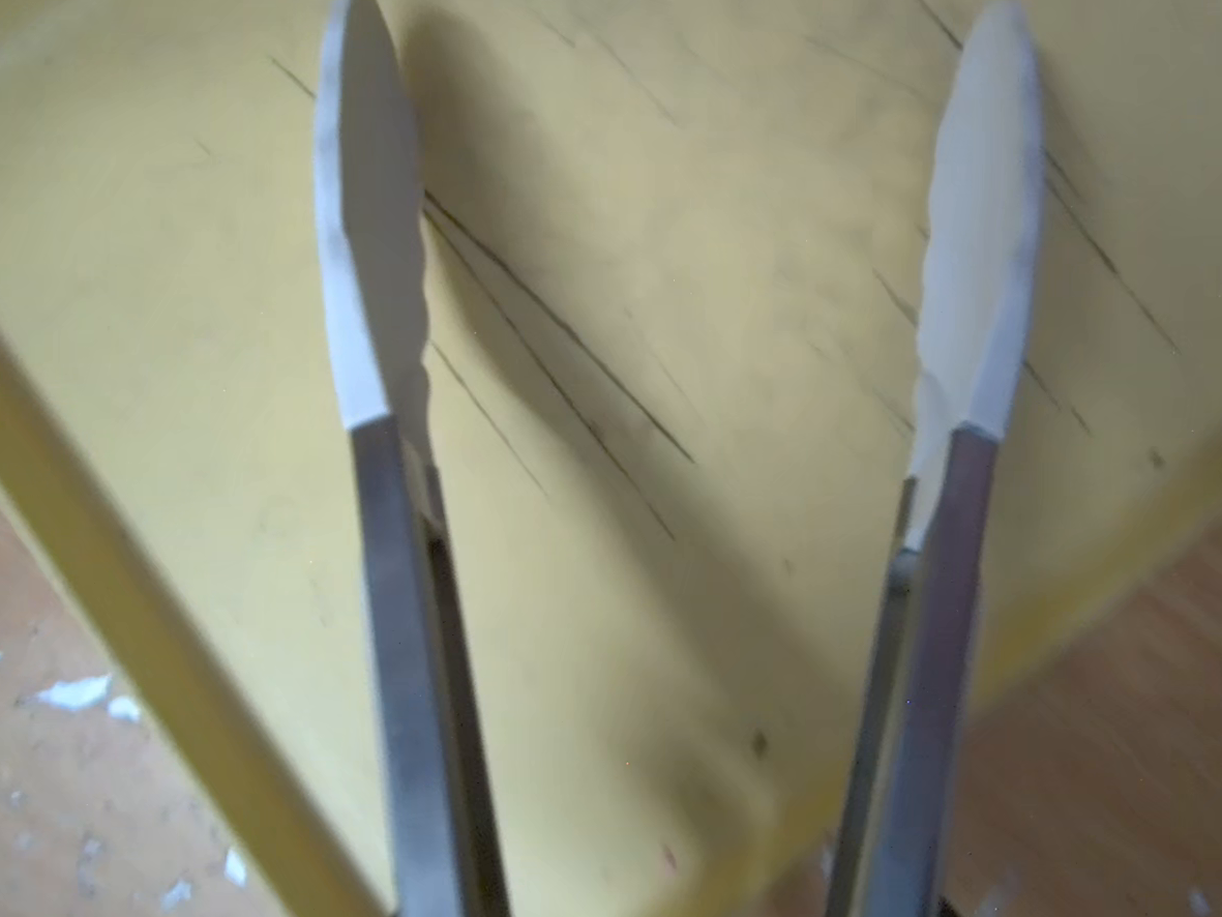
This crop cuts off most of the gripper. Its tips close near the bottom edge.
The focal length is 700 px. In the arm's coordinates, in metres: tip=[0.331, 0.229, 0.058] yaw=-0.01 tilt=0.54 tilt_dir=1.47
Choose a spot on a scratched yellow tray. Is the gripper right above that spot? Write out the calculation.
Scratched yellow tray: at (669, 222)
Going straight down, the gripper lands at: (644, 804)
Error right in the image ≈ 0.004 m
Error up in the image ≈ 0.111 m
Image right, in the arm's axes = (cos(yaw), sin(yaw)) = (cos(-0.01), sin(-0.01)) = (1.000, -0.010)
Image up, in the arm's axes = (-sin(yaw), cos(yaw)) = (0.010, 1.000)
Move = error right × image right + error up × image up = 0.004 × (1.000, -0.010) + 0.111 × (0.010, 1.000) = (0.005, 0.111) m
Target = tip + move = (0.331, 0.229) + (0.005, 0.111) = (0.336, 0.340) m
Distance to move = √(0.005² + 0.111²) = 0.111 m
Lined up (within 0.02 m)? 0.111 ≥ 0.02, so no
